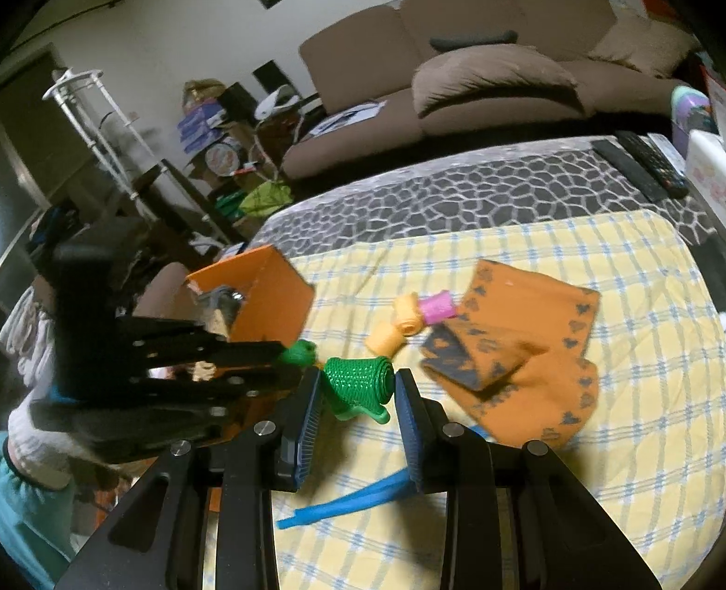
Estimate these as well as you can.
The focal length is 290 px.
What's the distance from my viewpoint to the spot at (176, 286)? 839 mm.
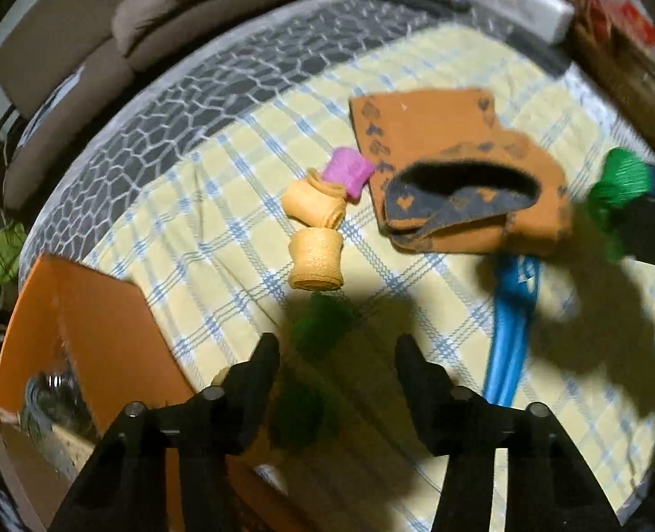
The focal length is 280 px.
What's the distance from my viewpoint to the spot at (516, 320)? 137 mm.
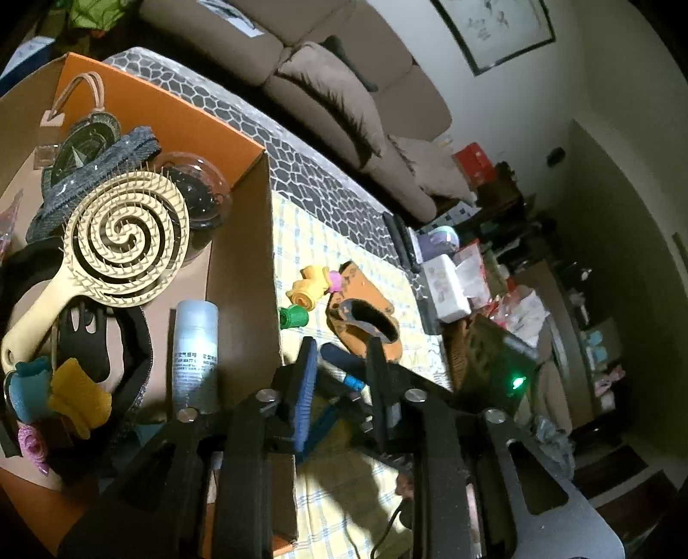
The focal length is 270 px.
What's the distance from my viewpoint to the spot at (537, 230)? 2814 mm.
